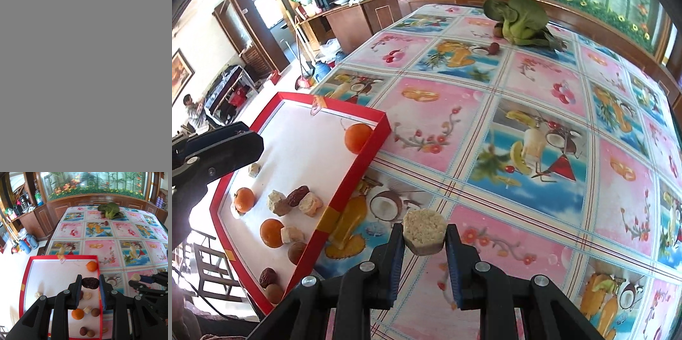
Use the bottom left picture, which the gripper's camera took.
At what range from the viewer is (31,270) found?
25.8cm

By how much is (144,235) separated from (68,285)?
1.406 ft

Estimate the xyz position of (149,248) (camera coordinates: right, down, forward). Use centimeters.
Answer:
(30.0, -3.6, 27.2)

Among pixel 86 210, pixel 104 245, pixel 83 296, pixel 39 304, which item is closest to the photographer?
pixel 39 304

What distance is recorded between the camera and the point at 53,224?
1.382 metres

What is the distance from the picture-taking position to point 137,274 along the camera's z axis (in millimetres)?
168

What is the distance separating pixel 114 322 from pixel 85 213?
551 millimetres

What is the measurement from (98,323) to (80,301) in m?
0.086

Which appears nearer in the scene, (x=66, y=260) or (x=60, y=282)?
(x=60, y=282)

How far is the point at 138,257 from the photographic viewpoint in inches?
10.21

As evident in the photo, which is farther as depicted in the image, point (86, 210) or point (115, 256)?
point (86, 210)

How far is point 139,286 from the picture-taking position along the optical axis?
0.431 feet

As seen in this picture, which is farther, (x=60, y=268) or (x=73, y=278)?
(x=60, y=268)

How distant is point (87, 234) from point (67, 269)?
7.41 inches

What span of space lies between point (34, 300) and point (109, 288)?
252 mm

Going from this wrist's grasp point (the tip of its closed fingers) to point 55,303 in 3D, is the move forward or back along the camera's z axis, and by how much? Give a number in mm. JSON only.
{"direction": "back", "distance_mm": 73}

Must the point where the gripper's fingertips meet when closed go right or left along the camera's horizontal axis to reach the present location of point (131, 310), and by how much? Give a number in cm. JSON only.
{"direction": "right", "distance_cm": 3.6}

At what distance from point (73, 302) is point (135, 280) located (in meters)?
0.170

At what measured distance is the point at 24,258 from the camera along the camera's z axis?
133.4 cm

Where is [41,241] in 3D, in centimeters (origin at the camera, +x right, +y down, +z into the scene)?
(-92.5, -31.8, 153.2)

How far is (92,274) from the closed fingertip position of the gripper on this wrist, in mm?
115

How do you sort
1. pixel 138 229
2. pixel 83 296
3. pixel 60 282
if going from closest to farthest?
pixel 83 296 → pixel 60 282 → pixel 138 229

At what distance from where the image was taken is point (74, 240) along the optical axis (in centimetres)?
34.1

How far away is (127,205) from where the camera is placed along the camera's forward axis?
3.355 feet

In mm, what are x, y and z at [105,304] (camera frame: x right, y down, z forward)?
(19, 44, 60)

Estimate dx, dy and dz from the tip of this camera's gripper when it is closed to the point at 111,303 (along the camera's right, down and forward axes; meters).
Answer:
(0.015, 0.008, -0.068)

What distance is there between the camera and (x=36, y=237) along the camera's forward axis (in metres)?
1.429
